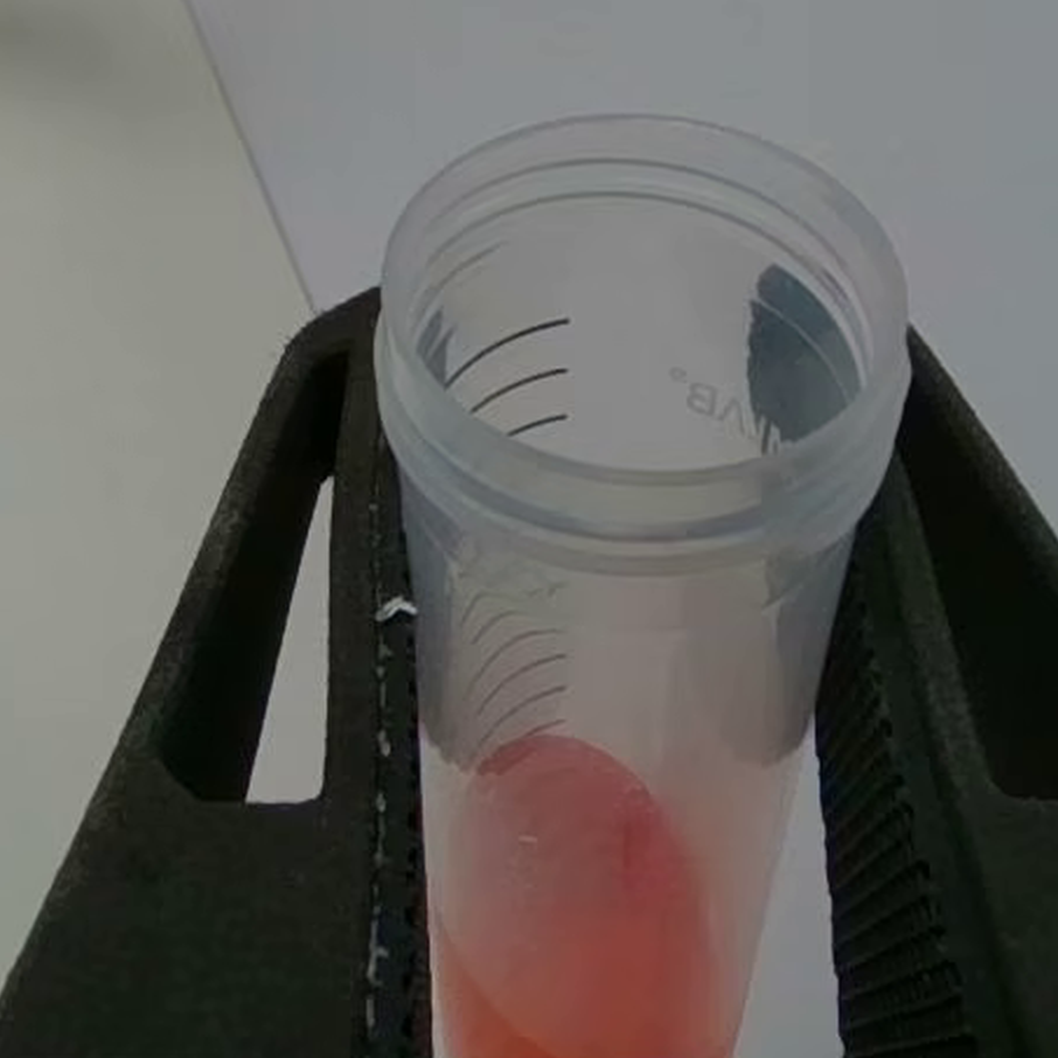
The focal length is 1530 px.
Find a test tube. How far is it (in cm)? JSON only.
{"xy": [643, 304], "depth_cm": 12.3}
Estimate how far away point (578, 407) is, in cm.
13.1
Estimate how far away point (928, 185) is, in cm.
33.9
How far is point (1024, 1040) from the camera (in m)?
0.07
